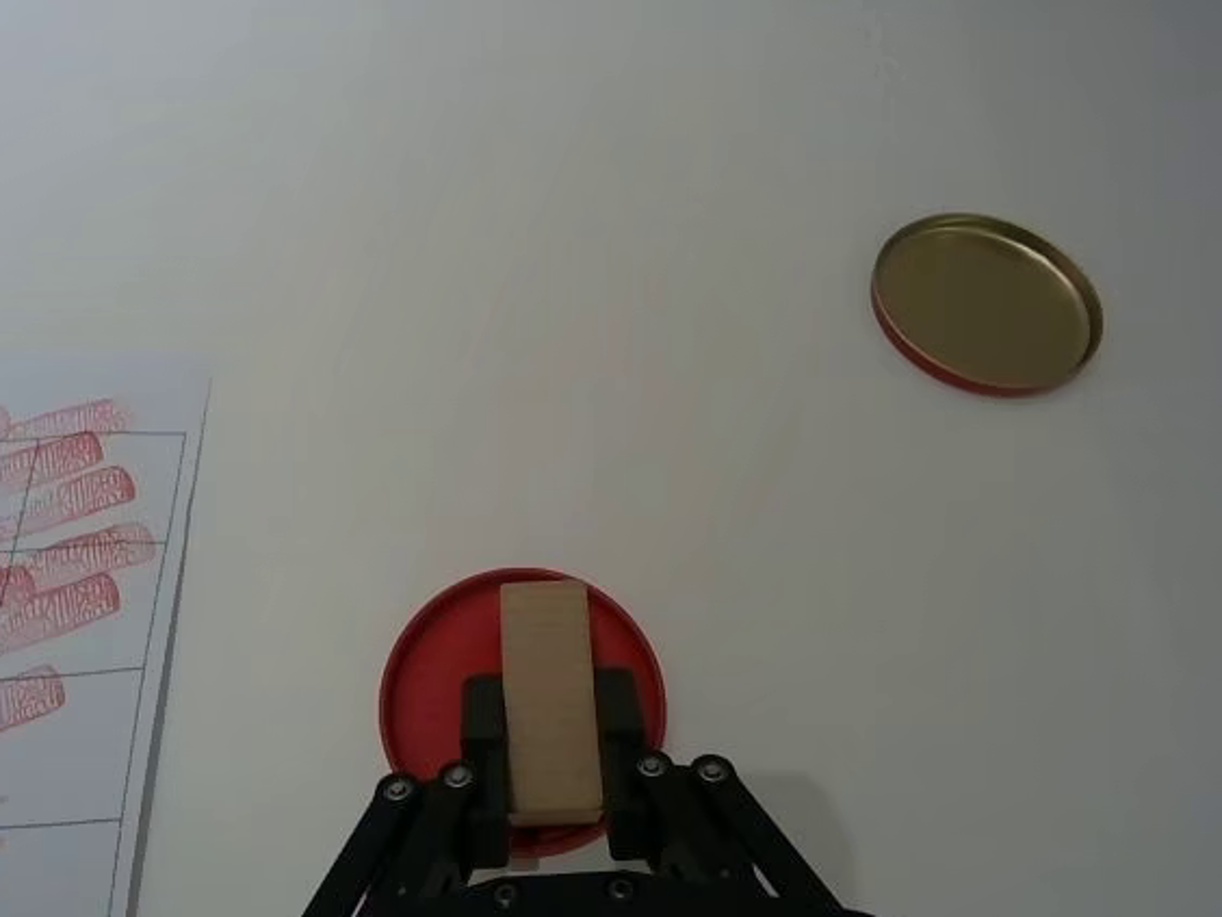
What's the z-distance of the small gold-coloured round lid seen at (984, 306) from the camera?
25.2 cm from the camera.
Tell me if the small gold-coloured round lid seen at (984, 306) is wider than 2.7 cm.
yep
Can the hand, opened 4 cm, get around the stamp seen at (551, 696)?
yep
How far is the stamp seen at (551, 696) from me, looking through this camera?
Roughly 16.1 cm from the viewpoint.
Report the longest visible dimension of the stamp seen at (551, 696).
That's around 4.5 cm.
